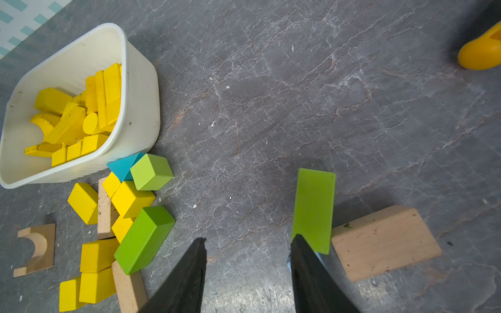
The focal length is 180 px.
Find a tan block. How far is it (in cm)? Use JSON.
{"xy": [385, 241], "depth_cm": 12.2}
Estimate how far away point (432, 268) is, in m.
0.13
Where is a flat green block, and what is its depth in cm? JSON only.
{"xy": [314, 208], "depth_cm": 14.1}
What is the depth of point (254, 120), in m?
0.20
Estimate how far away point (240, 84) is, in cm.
21.8
